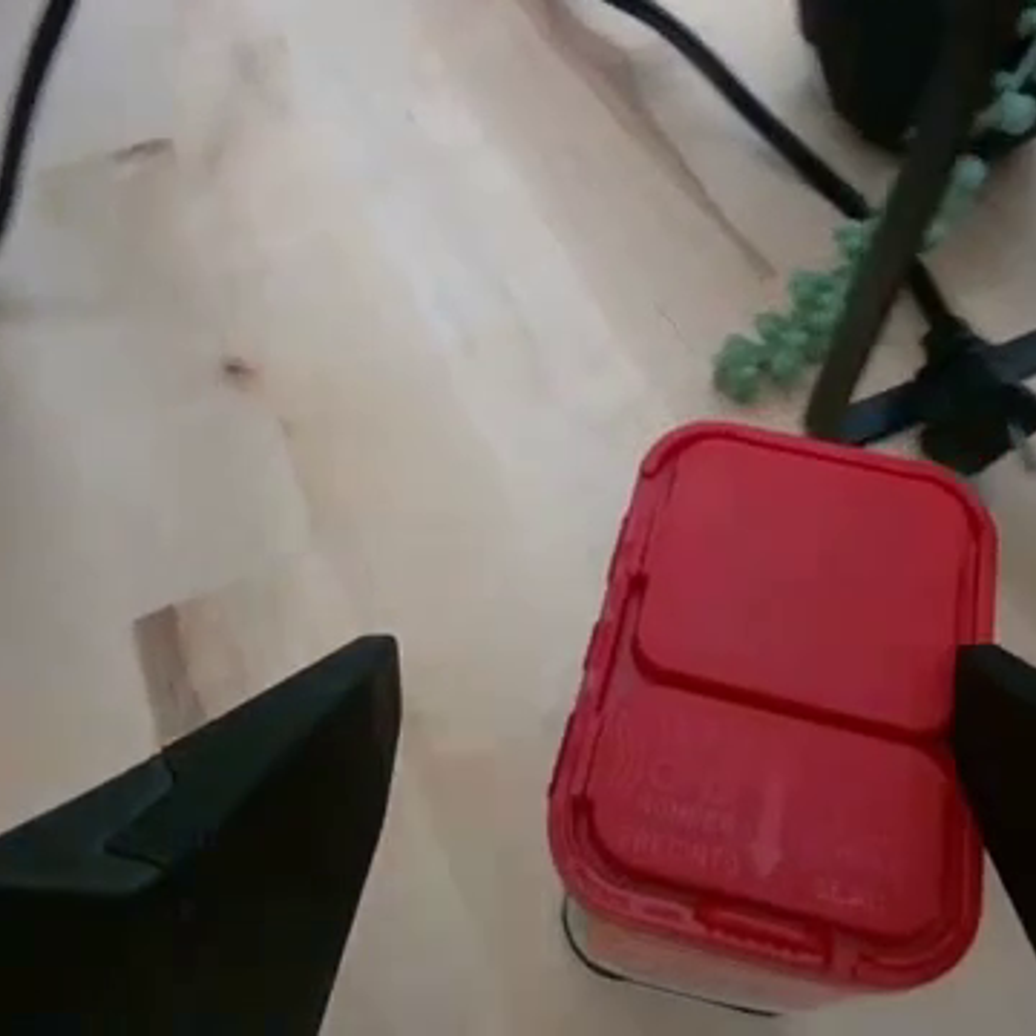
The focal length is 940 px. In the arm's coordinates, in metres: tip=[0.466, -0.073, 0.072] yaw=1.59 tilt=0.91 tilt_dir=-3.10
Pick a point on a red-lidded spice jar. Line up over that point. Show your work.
Red-lidded spice jar: pixel (775, 692)
Where the gripper would land: (681, 682)
Error right in the picture: about 0.010 m
Error up in the picture: about -0.003 m
Picture right, in the arm's axes = (cos(yaw), sin(yaw)) = (cos(1.59), sin(1.59)) = (-0.019, 1.000)
Picture up, in the arm's axes = (-sin(yaw), cos(yaw)) = (-1.000, -0.019)
Move = error right * picture right + error up * picture up = 0.010 * (-0.019, 1.000) + (-0.003) * (-1.000, -0.019) = (0.003, 0.010) m
Goal = tip + move = (0.466, -0.073) + (0.003, 0.010) = (0.469, -0.063) m
Distance to move = sqrt(0.003^2 + 0.010^2) = 0.010 m
Lined up before moving (within 0.02 m)? 0.010 < 0.02, so yes
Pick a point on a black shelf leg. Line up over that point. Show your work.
Black shelf leg: pixel (905, 263)
Where the gripper would land: (681, 682)
Error right in the picture: about 0.047 m
Error up in the picture: about 0.090 m
Picture right, in the arm's axes = (cos(yaw), sin(yaw)) = (cos(1.59), sin(1.59)) = (-0.019, 1.000)
Picture up, in the arm's axes = (-sin(yaw), cos(yaw)) = (-1.000, -0.019)
Move = error right * picture right + error up * picture up = 0.047 * (-0.019, 1.000) + 0.090 * (-1.000, -0.019) = (-0.091, 0.045) m
Goal = tip + move = (0.466, -0.073) + (-0.091, 0.045) = (0.375, -0.028) m
Distance to move = sqrt((-0.091)^2 + 0.045^2) = 0.102 m
Lined up before moving (within 0.02 m)? 0.102 >= 0.02, so no
